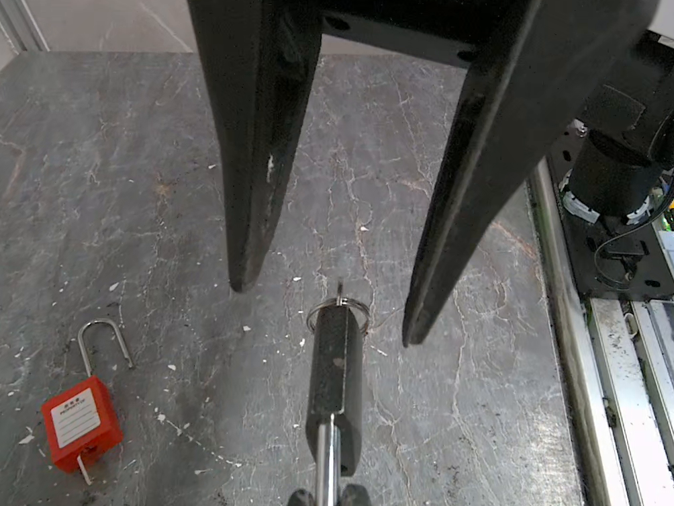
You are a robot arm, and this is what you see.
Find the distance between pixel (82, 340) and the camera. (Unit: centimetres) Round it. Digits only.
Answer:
35
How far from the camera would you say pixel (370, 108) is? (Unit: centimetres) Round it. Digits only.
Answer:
54
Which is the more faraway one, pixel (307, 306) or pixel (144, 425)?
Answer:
pixel (307, 306)
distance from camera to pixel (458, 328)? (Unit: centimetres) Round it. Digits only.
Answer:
35
